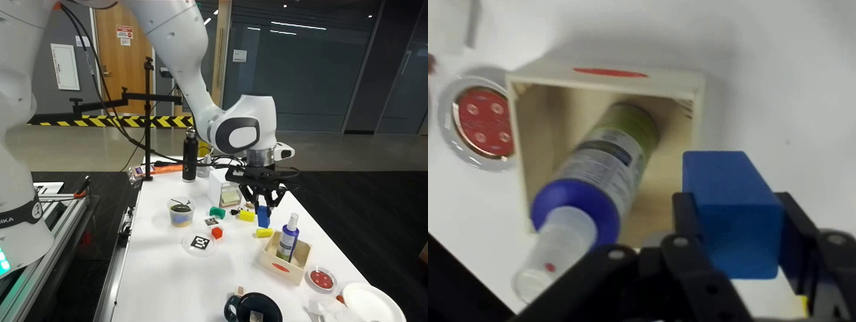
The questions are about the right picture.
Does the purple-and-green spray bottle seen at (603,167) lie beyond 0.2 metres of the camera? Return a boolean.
True
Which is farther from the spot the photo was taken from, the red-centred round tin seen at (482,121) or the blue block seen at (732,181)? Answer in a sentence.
Between the red-centred round tin seen at (482,121) and the blue block seen at (732,181), the object deeper in the scene is the red-centred round tin.
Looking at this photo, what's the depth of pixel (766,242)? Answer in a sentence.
The camera is separated from pixel (766,242) by 0.148 metres.
